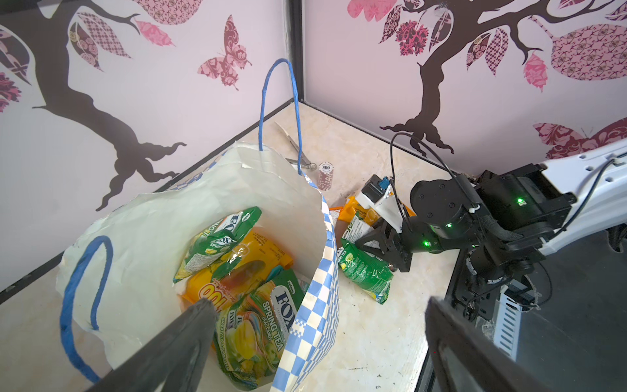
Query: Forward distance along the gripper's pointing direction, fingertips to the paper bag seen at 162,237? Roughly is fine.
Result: About 20 centimetres.
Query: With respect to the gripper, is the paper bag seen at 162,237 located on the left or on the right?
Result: From what I can see, left.
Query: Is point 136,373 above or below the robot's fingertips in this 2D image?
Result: Point 136,373 appears below the robot's fingertips in the 2D image.
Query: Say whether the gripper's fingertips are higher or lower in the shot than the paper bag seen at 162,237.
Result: In the shot, the gripper's fingertips appear lower than the paper bag seen at 162,237.
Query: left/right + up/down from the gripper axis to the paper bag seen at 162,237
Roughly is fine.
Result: It's 23 centimetres left and 13 centimetres down in the gripper's frame.
